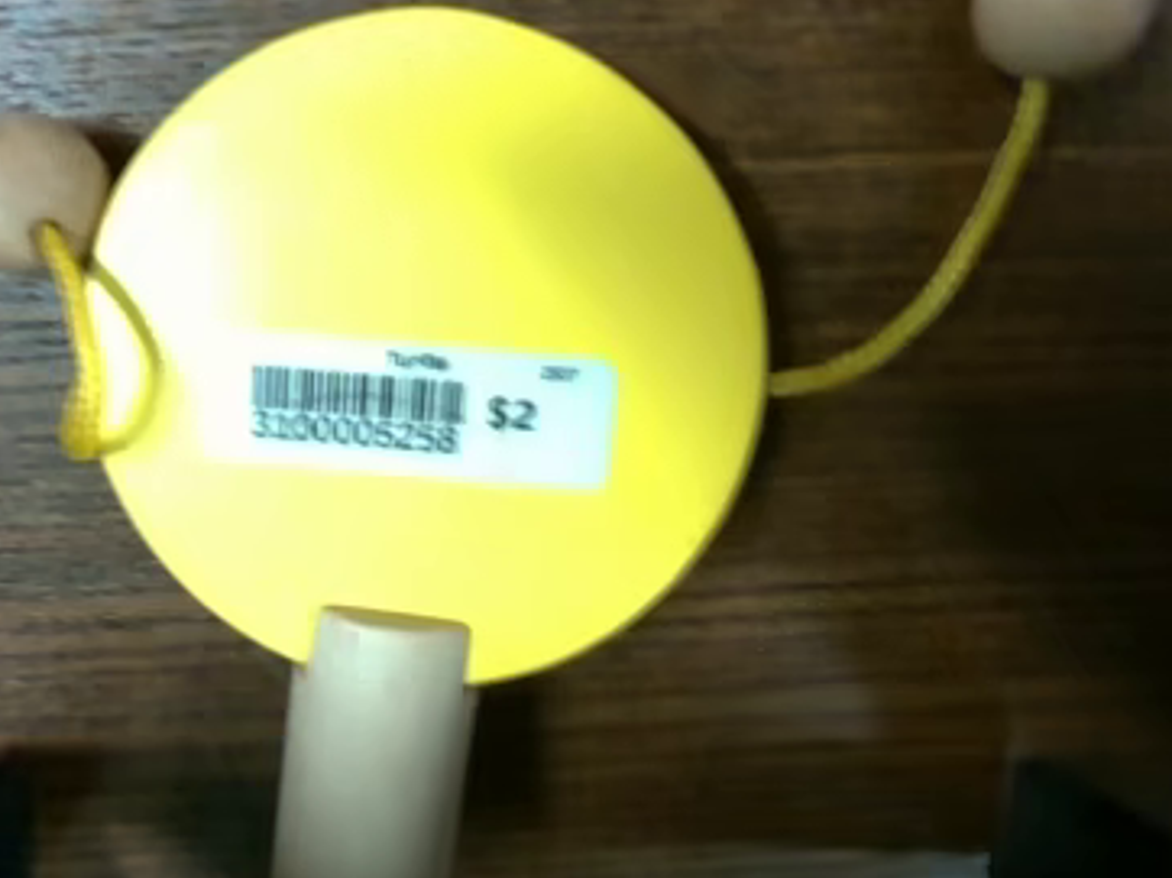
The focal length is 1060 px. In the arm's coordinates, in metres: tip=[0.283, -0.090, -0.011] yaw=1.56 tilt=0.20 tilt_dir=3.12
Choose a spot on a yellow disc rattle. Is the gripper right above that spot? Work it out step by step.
Yellow disc rattle: pixel (409, 277)
Where the gripper would land: (507, 795)
Offset right in the image ~ -0.008 m
Offset up in the image ~ 0.049 m
Image right, in the arm's axes = (cos(yaw), sin(yaw)) = (cos(1.56), sin(1.56)) = (0.011, 1.000)
Image up, in the arm's axes = (-sin(yaw), cos(yaw)) = (-1.000, 0.011)
Move = offset right * image right + offset up * image up = -0.008 * (0.011, 1.000) + 0.049 * (-1.000, 0.011) = (-0.049, -0.007) m
Goal = tip + move = (0.283, -0.090) + (-0.049, -0.007) = (0.234, -0.097) m
Length of the move = sqrt((-0.049)**2 + (-0.007)**2) = 0.049 m
Lined up (within 0.02 m)? 0.049 >= 0.02, so no
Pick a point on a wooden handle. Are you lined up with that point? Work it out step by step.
Wooden handle: pixel (380, 698)
Where the gripper would land: (507, 795)
Offset right in the image ~ -0.009 m
Offset up in the image ~ 0.017 m
Image right, in the arm's axes = (cos(yaw), sin(yaw)) = (cos(1.56), sin(1.56)) = (0.011, 1.000)
Image up, in the arm's axes = (-sin(yaw), cos(yaw)) = (-1.000, 0.011)
Move = offset right * image right + offset up * image up = -0.009 * (0.011, 1.000) + 0.017 * (-1.000, 0.011) = (-0.017, -0.009) m
Goal = tip + move = (0.283, -0.090) + (-0.017, -0.009) = (0.266, -0.099) m
Length of the move = sqrt((-0.017)**2 + (-0.009)**2) = 0.019 m
Lined up (within 0.02 m)? 0.019 < 0.02, so yes
